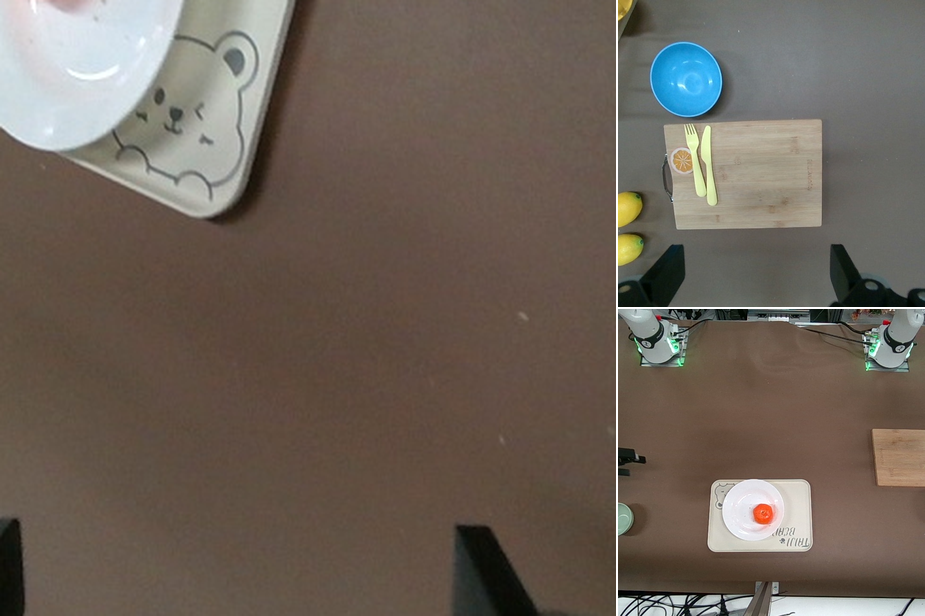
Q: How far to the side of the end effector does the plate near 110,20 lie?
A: left: 106 mm
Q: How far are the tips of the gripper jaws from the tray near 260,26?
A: about 326 mm
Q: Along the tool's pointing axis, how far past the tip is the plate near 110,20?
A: about 344 mm
